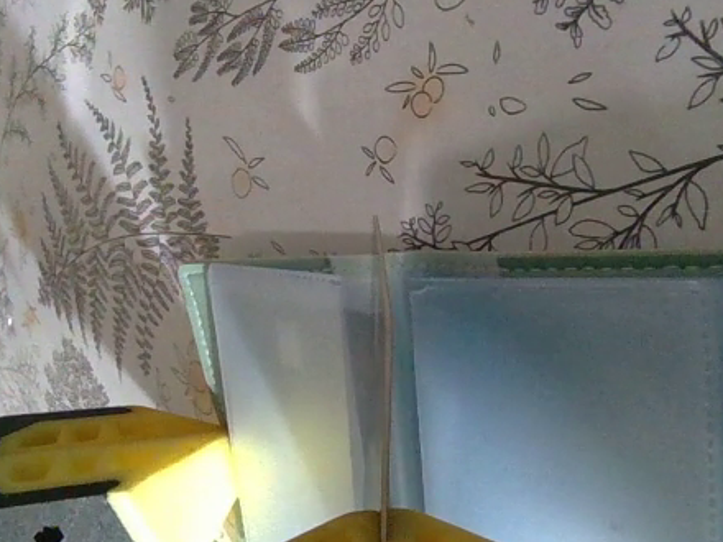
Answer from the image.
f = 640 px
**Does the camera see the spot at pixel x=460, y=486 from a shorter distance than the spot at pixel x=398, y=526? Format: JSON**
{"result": false}

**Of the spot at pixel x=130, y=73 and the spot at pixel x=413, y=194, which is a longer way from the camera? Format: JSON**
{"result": "spot at pixel x=130, y=73"}

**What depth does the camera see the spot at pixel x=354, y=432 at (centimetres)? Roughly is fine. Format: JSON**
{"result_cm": 14}

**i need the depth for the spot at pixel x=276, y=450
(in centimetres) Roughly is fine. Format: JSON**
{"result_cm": 16}

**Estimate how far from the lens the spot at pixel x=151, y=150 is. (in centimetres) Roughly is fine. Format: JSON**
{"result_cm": 20}

